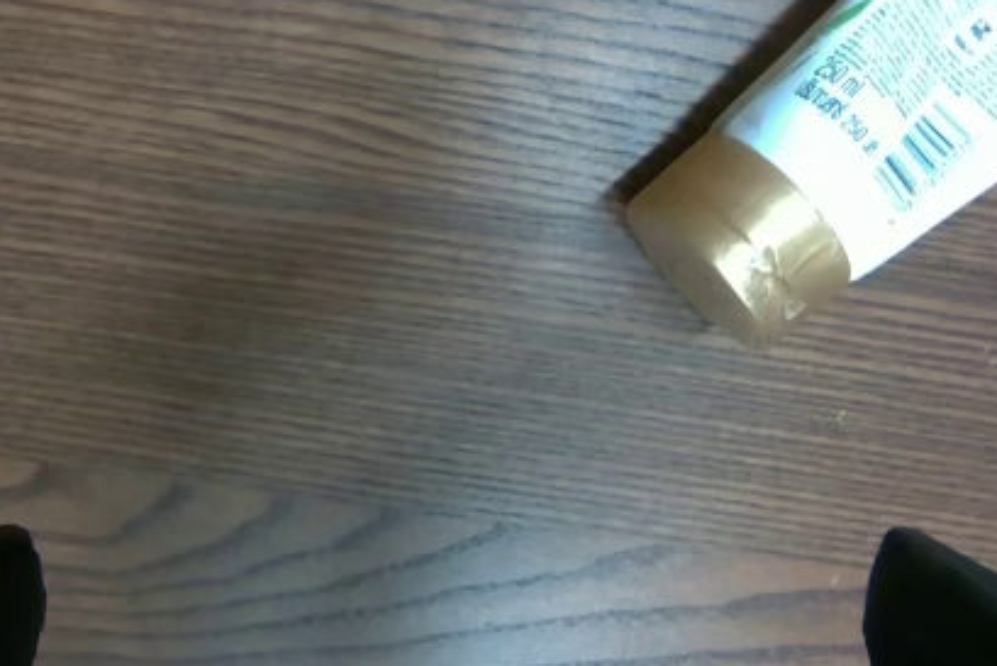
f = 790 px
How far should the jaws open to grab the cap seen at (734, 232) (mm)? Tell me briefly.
Somewhere near 46 mm.
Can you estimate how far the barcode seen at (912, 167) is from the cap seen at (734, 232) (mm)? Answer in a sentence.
My estimate is 40 mm.
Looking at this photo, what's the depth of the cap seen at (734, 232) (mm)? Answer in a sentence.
I'd say 172 mm.
